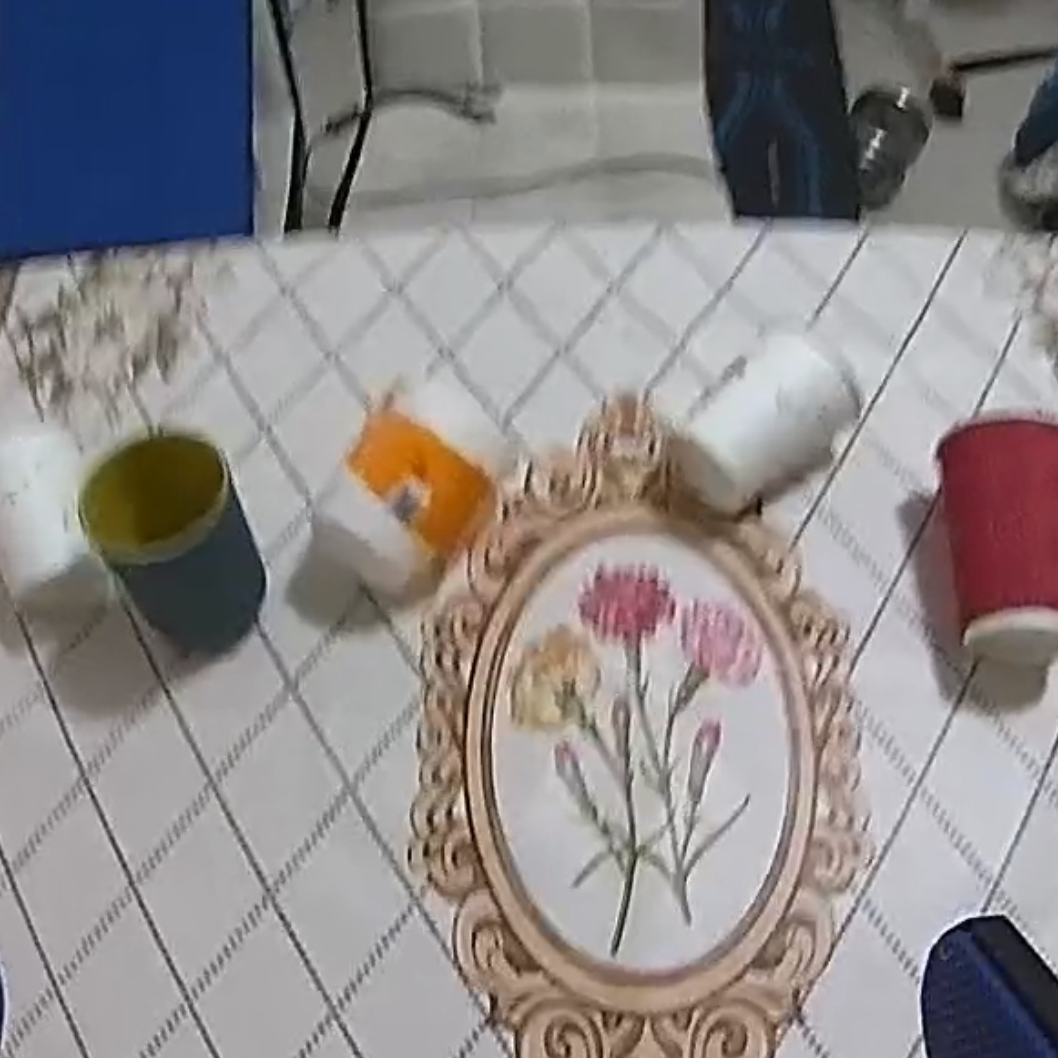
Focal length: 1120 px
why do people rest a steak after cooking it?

resting helps the meat hold on to its juices when it's cut.

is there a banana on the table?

no, there isn't one

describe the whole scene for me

a white tablecloth with a diamond line pattern and a framed flower print covers a table, with several cups and white containers on it. there's a dark teal cup with a yellowish inside, a red cup at the right and a white container with an orange label. beyond the table you can see a pale tiled floor and a big blue panel, and a dark blue gripper part shows at the lower right.

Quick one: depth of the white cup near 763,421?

It's roughly 21.1 inches from the lens.

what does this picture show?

a blurry view of cups and white containers sitting on a patterned tablecloth with a floral design.

